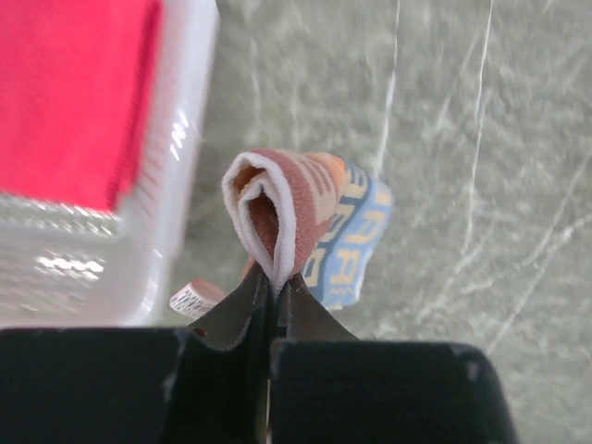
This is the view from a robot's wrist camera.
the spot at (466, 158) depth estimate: 37.0 cm
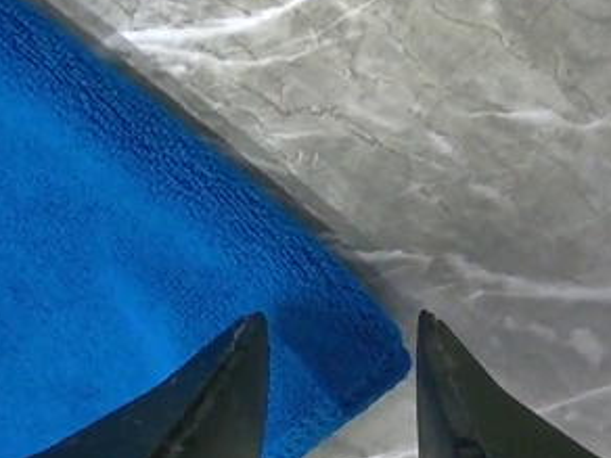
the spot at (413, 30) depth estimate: 13.8 cm
